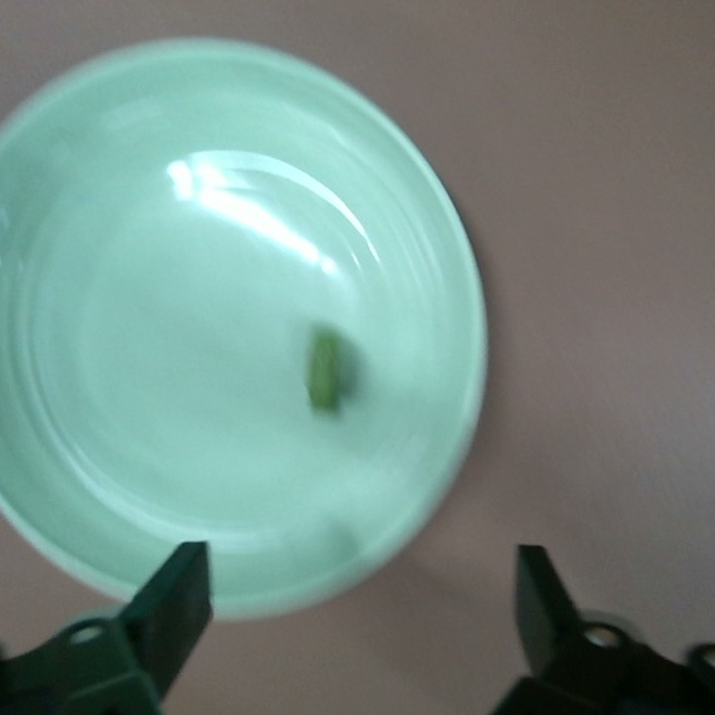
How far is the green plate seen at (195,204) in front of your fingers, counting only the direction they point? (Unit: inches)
~2.6 inches
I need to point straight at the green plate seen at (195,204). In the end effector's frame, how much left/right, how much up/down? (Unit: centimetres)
6.7 centimetres left, 11.8 centimetres up
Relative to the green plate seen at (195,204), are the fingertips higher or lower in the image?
lower
